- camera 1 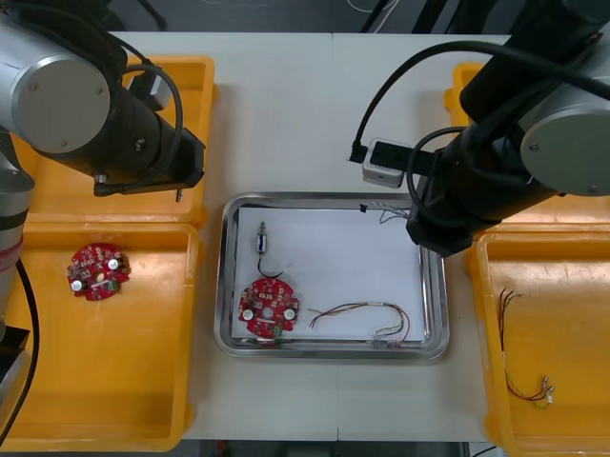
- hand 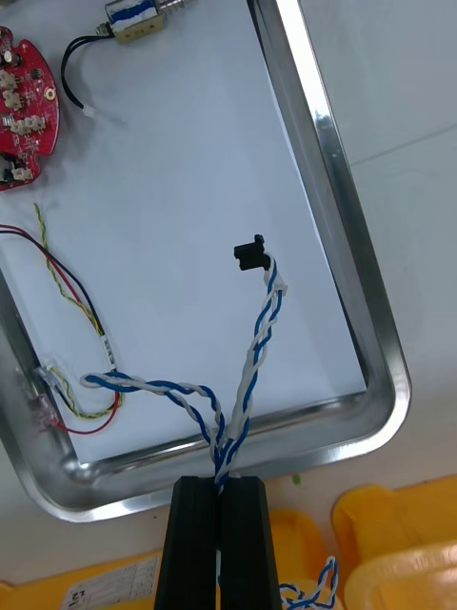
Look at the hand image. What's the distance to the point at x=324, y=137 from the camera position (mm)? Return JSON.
{"value_mm": 196}

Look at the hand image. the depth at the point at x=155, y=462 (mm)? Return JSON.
{"value_mm": 265}

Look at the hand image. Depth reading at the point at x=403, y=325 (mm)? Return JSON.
{"value_mm": 241}

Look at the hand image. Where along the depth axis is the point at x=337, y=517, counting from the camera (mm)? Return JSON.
{"value_mm": 264}

